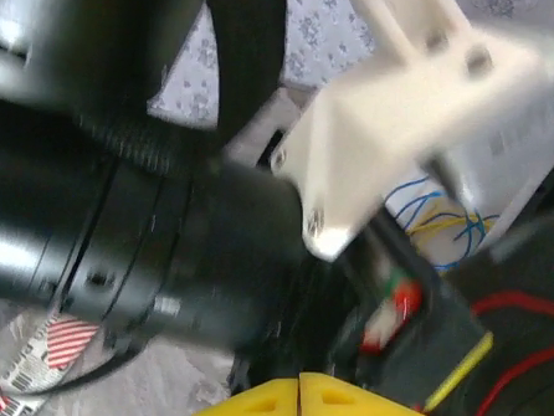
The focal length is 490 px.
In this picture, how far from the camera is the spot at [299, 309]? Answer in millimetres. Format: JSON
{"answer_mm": 129}
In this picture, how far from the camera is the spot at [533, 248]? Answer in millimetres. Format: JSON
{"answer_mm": 176}
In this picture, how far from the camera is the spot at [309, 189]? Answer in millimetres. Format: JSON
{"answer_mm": 134}
